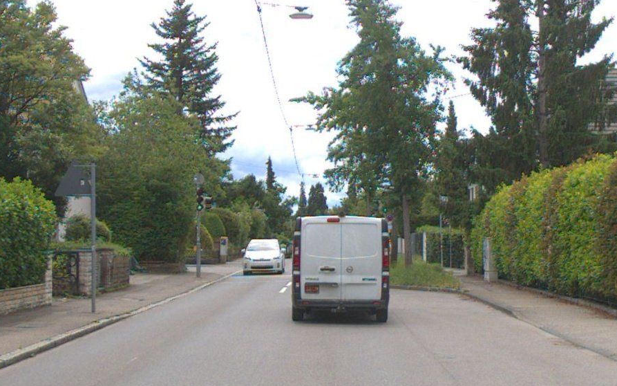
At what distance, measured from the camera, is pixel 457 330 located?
19.9 m

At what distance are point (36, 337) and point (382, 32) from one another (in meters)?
23.2

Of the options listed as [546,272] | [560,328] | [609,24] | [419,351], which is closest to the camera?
[419,351]

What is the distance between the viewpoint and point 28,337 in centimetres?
1749

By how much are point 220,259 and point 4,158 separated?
103 feet

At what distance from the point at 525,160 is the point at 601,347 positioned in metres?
26.1

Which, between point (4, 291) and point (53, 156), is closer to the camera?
point (4, 291)

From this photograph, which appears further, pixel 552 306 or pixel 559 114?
pixel 559 114

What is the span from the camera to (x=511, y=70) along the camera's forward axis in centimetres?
4292

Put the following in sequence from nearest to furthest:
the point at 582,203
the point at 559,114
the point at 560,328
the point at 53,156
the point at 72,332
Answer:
the point at 72,332 → the point at 560,328 → the point at 582,203 → the point at 53,156 → the point at 559,114

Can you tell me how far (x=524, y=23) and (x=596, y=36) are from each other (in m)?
2.85

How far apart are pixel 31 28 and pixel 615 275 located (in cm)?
2032

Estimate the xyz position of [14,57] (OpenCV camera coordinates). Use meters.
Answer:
(-8.65, -3.79, 33.77)

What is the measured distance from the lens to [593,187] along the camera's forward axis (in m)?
23.5

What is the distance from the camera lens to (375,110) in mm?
37998

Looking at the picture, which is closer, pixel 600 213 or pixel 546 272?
pixel 600 213

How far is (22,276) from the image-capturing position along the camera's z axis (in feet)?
73.9

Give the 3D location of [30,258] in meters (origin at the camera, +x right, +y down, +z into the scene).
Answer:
(-5.53, 1.25, 22.61)

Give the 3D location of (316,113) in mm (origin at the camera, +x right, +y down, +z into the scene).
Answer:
(342, -3158, 46694)

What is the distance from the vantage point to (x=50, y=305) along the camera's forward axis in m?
24.9

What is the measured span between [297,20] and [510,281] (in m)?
13.2

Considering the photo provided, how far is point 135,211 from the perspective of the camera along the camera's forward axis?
4702 centimetres

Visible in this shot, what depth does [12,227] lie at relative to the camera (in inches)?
816
